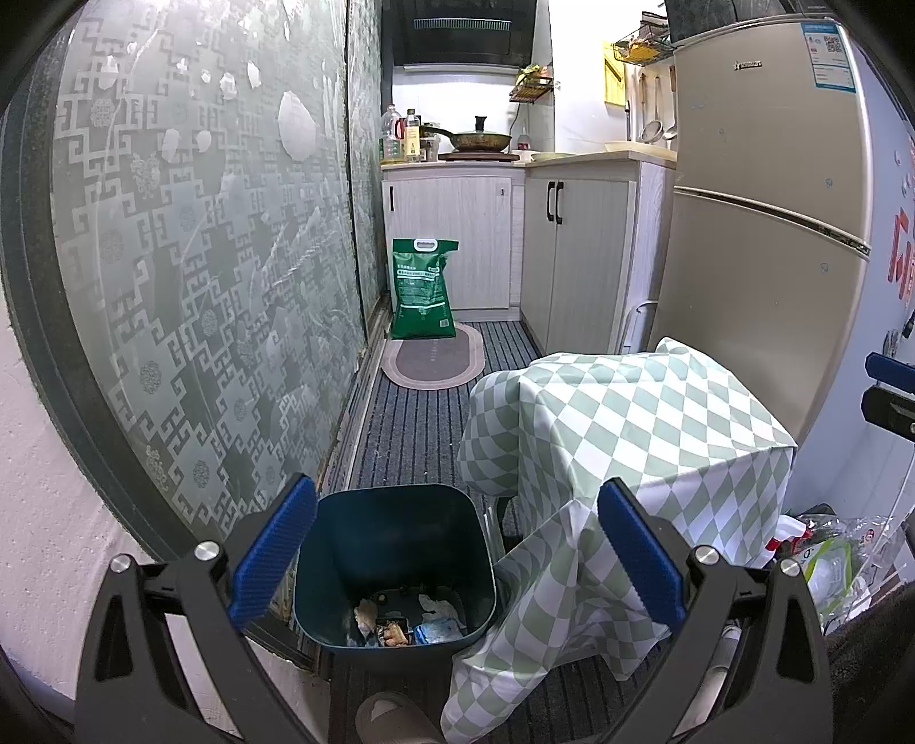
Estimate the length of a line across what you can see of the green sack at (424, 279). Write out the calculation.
Real size ≈ 42.4 cm
Edge pixels: (424, 337), (425, 239)
Size in pixels = √((425 - 424)² + (337 - 239)²) = 98 px
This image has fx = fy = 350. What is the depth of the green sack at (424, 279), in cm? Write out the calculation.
Depth = focal length · real size / size in pixels = 350 · 42.4 / 98 = 151.4 cm
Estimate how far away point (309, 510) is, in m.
0.10
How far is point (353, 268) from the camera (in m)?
0.96
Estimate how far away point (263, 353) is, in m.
0.45
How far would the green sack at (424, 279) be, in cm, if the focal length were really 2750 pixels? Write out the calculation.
Depth = focal length · real size / size in pixels = 2750 · 42.4 / 98 = 1189.8 cm
